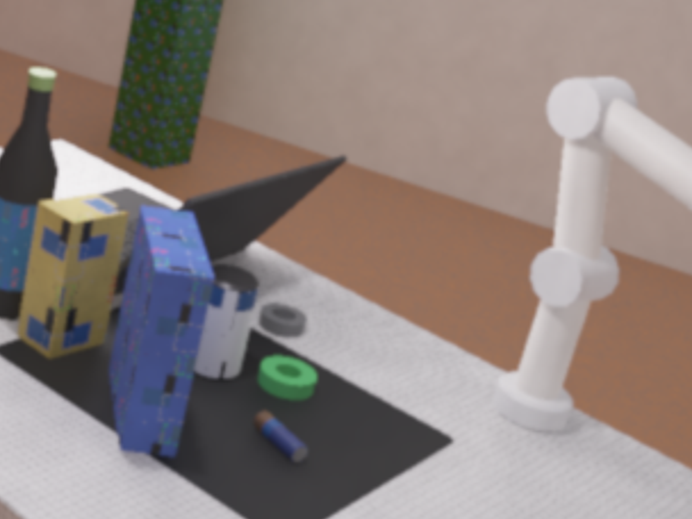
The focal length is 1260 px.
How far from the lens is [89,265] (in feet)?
4.625

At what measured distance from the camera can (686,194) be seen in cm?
140.4

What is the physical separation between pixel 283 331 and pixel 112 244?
29.1 cm

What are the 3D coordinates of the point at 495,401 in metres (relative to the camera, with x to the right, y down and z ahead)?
(0.174, 0.171, 1.594)

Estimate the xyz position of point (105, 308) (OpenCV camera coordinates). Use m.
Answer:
(-0.281, 0.059, 1.464)

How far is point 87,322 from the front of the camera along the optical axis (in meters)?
1.448

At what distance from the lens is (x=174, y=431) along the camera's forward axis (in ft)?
4.241

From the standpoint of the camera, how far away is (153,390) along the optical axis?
4.158 feet

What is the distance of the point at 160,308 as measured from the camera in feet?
4.039

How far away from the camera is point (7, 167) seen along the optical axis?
4.635 ft

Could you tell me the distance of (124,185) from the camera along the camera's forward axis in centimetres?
199.0

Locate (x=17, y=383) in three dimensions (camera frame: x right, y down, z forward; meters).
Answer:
(-0.358, 0.138, 1.355)

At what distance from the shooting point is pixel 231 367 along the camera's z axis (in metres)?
1.477
